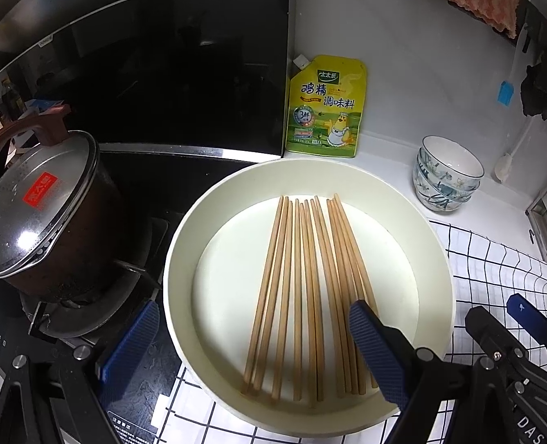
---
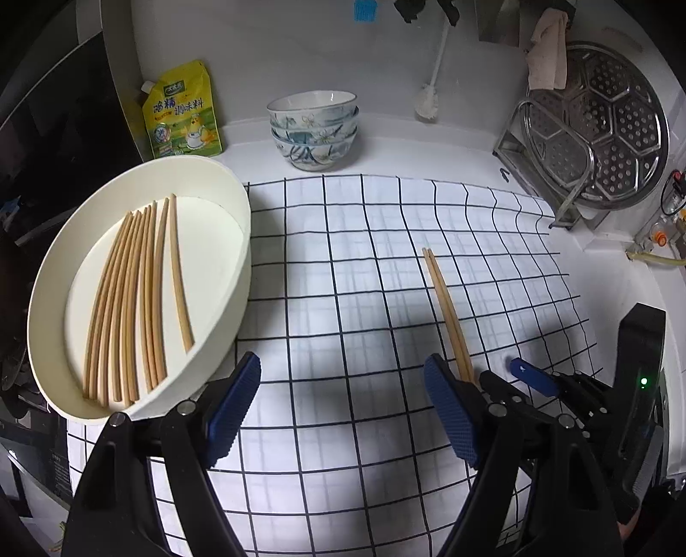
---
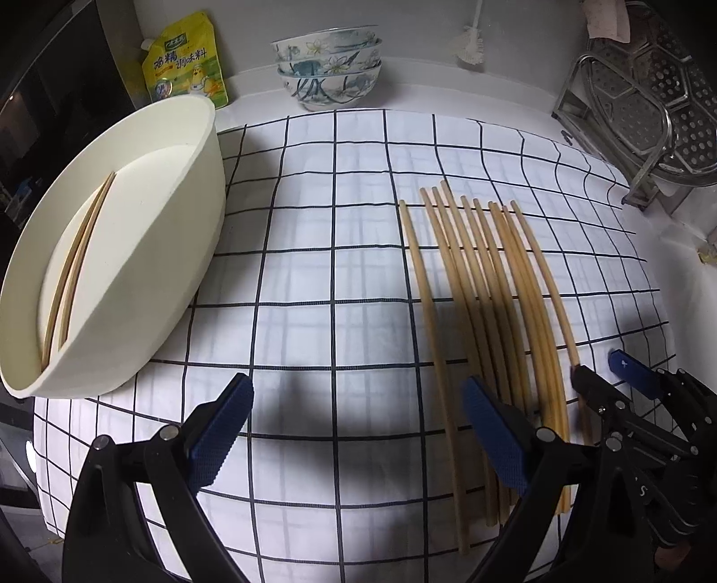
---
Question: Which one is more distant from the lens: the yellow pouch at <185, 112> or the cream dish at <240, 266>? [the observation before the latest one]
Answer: The yellow pouch

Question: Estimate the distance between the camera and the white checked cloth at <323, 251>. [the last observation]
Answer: About 7.0 inches

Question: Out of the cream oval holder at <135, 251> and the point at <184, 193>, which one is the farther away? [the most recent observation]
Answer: The point at <184, 193>

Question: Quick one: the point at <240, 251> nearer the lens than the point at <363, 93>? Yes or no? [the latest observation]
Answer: Yes

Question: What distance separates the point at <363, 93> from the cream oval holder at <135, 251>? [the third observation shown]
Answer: About 10.9 inches

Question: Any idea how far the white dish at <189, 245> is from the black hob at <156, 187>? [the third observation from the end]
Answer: About 7.0 inches

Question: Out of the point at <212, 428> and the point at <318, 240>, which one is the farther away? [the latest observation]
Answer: The point at <318, 240>

